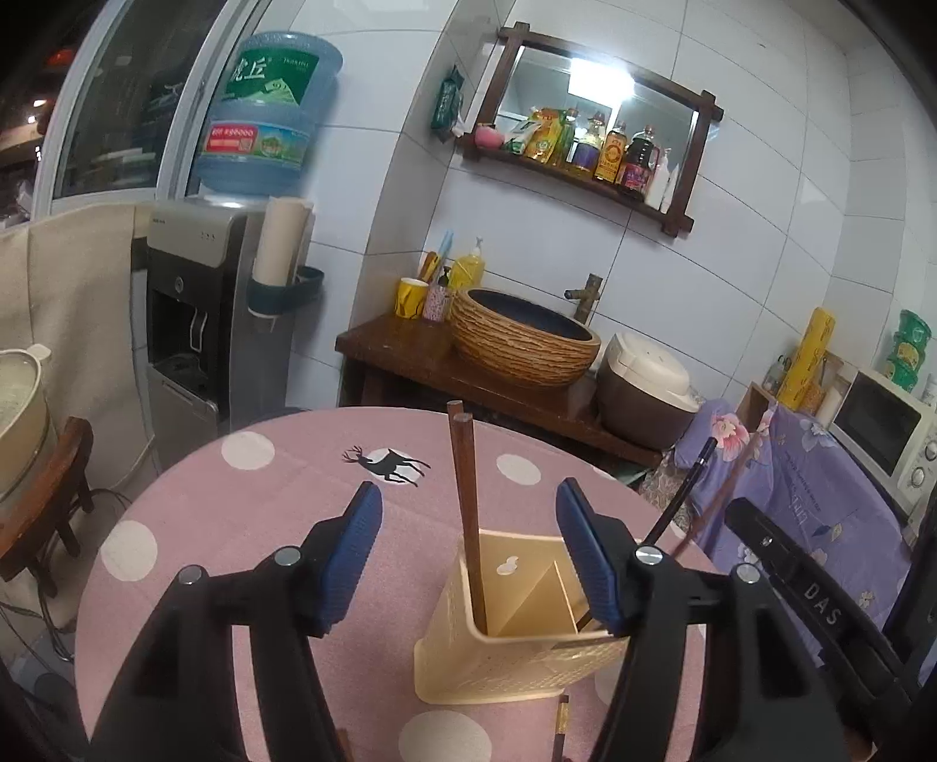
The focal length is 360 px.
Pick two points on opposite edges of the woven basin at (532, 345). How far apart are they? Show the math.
True size: about 34.5 cm
Opposite edges: (451, 312), (587, 367)
Apparent size = sqrt((587 - 451)^2 + (367 - 312)^2) = 147 px
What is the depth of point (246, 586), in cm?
6.3
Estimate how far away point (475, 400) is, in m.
0.760
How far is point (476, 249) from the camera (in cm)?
104.0
